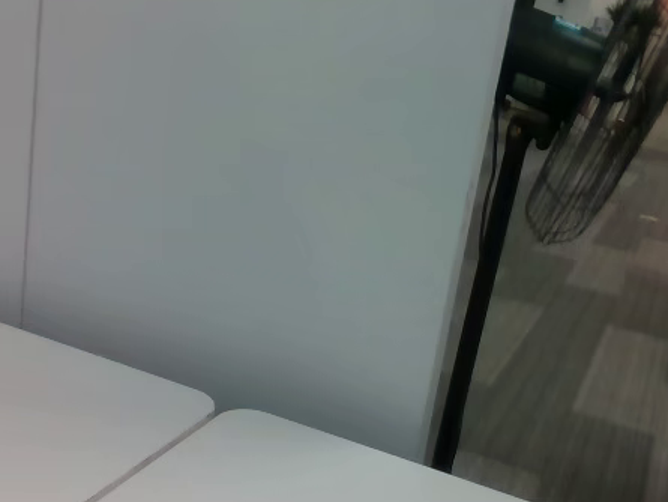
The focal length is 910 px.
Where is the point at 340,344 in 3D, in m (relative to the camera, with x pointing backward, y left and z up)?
(-0.741, -0.005, -0.076)

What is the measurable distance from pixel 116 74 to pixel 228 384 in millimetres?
277

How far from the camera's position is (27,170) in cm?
81.1

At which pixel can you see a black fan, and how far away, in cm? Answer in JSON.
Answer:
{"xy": [593, 99], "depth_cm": 138.1}

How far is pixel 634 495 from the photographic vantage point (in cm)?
224.5

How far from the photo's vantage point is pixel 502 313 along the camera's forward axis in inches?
133.99

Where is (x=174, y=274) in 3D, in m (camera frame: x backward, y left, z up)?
(-0.782, 0.136, -0.020)

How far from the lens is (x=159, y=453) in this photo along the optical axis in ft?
2.105

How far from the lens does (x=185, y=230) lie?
769 mm

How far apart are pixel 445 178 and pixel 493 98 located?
67mm

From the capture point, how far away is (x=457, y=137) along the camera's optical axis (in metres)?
0.671

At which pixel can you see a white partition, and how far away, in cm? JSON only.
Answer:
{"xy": [278, 145], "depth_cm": 72.2}

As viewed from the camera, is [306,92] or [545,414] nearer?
[306,92]

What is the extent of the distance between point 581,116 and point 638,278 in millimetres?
2913

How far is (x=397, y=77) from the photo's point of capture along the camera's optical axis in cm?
67.7

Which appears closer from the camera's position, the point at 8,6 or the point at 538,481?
the point at 8,6

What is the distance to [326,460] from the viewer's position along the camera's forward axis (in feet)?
2.181

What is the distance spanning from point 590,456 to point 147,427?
1953mm

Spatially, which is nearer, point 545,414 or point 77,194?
point 77,194
